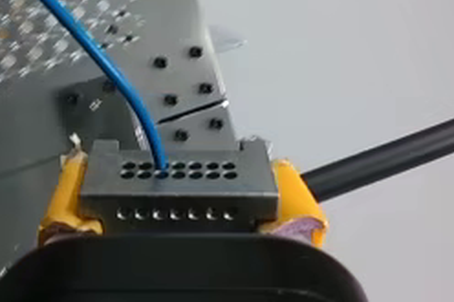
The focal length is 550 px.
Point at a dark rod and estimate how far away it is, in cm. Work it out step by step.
Position in the image: (440, 138)
Endpoints: (429, 128), (439, 156)
Size in the image = sqrt((439 - 429)^2 + (156 - 128)^2) = 30 px
Actual size ≈ 2.6 cm
Distance = focal length * actual size / size in the image = 550 * 2.6 / 30 = 47.7 cm
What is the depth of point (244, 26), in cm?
47.0
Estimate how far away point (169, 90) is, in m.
0.433
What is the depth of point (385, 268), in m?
0.510
